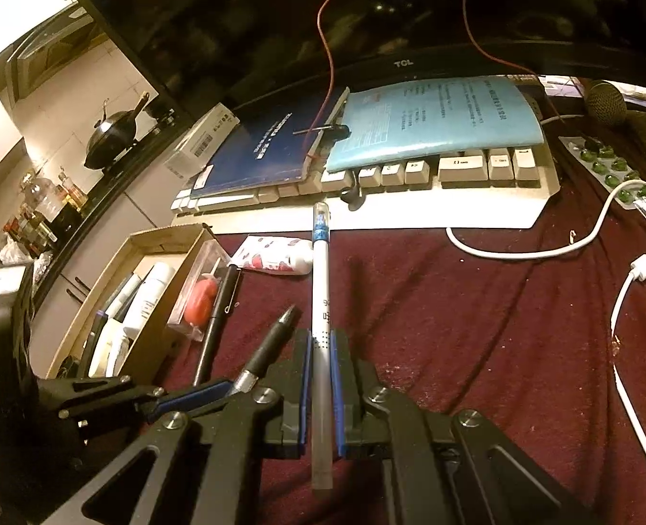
[request] Kindly provide the distance between the keyboard at (418, 197) and the white pen at (321, 321). [centimeters] Answer in a sentence.
[reply] The distance is about 12.8 centimeters.
[request] Which of the keyboard at (418, 197) and the surface at (472, 248) is the camera farther from? Tell me briefly.
[reply] Looks like the keyboard at (418, 197).
[request] If you measured straight from the surface at (196, 279) to the surface at (424, 184) with a ruler, what would you get, in centimeters? Tell me briefly.
[reply] About 19.5 centimeters, straight-line.
[request] Please report the distance between the lens and the white pen at (321, 321). [centimeters] Answer in a sentence.
[reply] It's roughly 12.4 centimeters from the lens.
[request] Estimate the true distance between the surface at (297, 286) and the surface at (472, 248). [centimeters] Answer in a sentence.
[reply] It's about 12.2 centimeters.
[request] Identify the one closer to the camera: the surface at (367, 414) or the surface at (196, 279). Answer in a sentence.
[reply] The surface at (367, 414) is in front.
